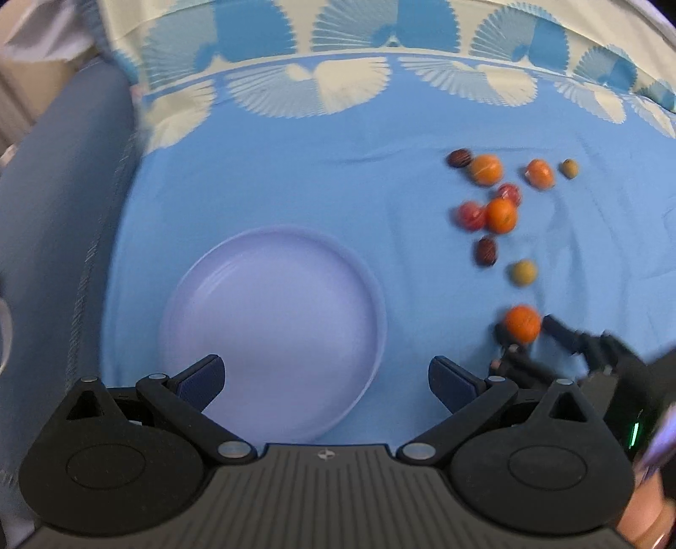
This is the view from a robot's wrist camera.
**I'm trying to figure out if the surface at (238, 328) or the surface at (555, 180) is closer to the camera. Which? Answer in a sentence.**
The nearer one is the surface at (238, 328).

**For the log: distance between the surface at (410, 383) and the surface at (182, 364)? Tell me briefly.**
Straight line: 20.1 cm.

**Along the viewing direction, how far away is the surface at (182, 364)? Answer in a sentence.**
The camera is 25.7 cm from the surface at (182, 364).

